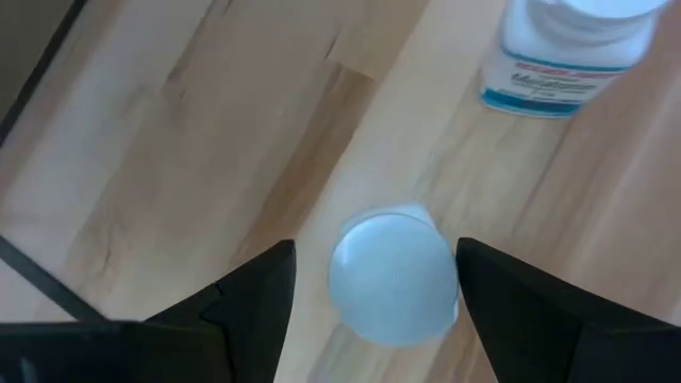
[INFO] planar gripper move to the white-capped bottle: Right 0.5 centimetres; down 0.3 centimetres
